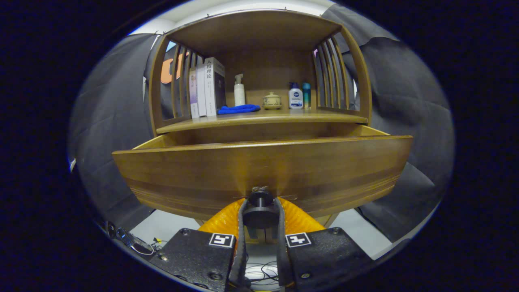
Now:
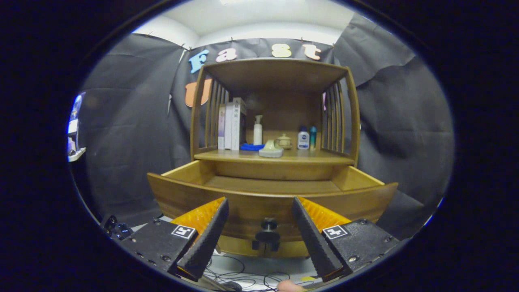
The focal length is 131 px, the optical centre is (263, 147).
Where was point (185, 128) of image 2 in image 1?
[163, 107]
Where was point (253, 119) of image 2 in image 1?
[232, 80]
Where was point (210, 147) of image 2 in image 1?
[181, 117]
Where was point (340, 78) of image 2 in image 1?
[333, 33]
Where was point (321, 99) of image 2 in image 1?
[312, 57]
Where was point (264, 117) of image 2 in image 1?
[245, 75]
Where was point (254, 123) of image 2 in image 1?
[234, 83]
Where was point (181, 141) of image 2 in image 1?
hidden
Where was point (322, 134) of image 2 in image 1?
[318, 91]
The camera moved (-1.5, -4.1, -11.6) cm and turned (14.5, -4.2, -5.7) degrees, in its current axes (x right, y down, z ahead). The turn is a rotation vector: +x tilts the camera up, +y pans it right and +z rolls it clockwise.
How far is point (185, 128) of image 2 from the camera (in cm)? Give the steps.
Same point in image 1: (163, 107)
Lens distortion: too large to triangulate
Depth by eye ≈ 100.1 cm
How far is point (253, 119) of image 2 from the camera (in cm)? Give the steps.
Same point in image 1: (232, 80)
Lens distortion: too large to triangulate
Depth by eye ≈ 71.3 cm
